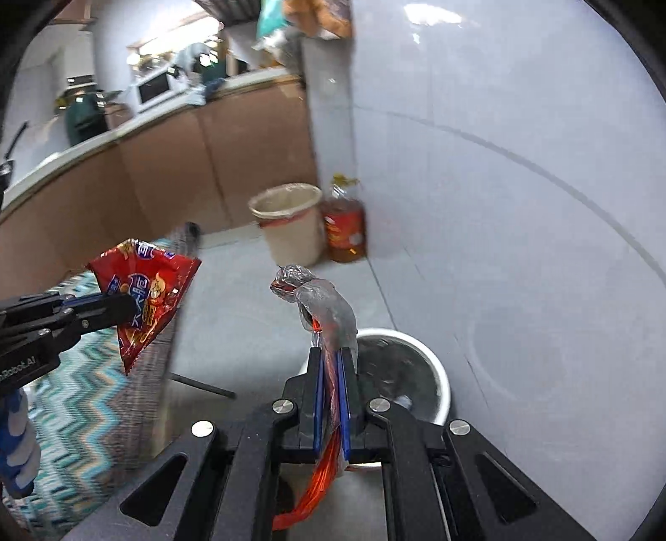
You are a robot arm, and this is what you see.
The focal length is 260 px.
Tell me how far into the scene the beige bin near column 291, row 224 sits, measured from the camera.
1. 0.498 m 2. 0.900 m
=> 2. 0.900 m
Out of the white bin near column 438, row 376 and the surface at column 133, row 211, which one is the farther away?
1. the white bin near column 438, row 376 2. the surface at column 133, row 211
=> 2. the surface at column 133, row 211
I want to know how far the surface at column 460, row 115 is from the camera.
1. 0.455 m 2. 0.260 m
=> 2. 0.260 m
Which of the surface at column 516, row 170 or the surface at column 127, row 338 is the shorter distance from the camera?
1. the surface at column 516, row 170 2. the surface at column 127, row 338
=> 2. the surface at column 127, row 338
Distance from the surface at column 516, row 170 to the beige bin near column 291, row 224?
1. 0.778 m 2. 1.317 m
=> 1. 0.778 m
